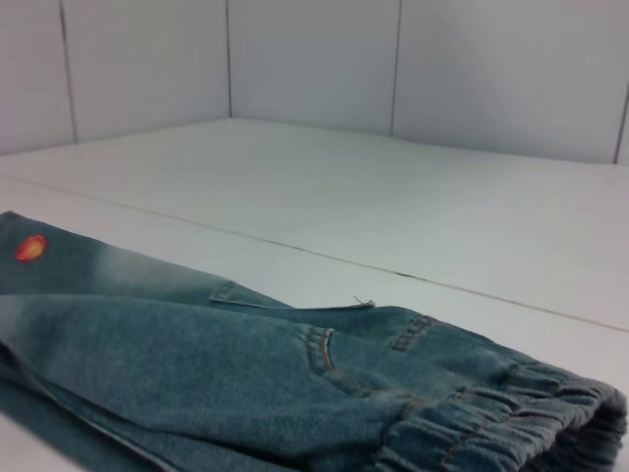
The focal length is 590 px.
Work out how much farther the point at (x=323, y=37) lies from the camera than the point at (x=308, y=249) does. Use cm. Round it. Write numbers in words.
Fifty-three centimetres.

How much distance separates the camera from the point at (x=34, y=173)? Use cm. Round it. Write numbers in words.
Eighty-one centimetres.

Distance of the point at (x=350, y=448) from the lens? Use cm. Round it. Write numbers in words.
Twenty-six centimetres.

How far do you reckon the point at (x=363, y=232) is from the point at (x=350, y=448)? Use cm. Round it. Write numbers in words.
Thirty-five centimetres.

